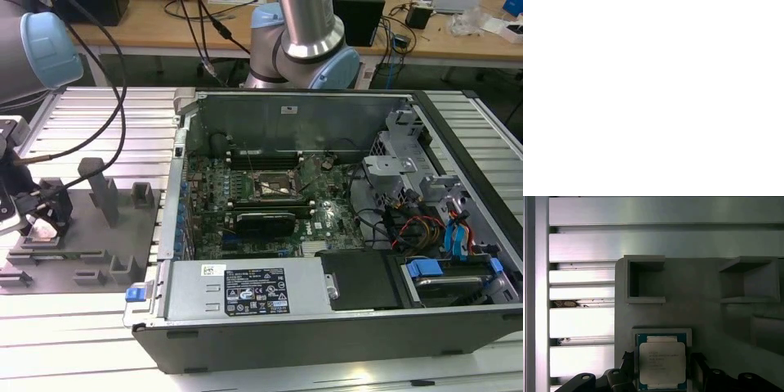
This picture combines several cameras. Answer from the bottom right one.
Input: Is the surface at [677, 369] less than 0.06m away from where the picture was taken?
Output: No.
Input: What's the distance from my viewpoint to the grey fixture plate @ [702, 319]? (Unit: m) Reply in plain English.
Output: Estimated at 0.166m.
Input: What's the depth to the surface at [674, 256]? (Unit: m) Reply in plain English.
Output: I'd say 0.173m.
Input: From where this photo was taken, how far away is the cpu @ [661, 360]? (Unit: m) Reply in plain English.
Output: Roughly 0.149m.
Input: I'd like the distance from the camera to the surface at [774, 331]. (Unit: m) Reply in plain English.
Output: The depth is 0.138m.
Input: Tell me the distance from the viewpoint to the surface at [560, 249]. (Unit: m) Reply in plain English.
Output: It's roughly 0.170m from the lens.
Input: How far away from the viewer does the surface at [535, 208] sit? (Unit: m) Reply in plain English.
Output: It's roughly 0.172m from the lens.
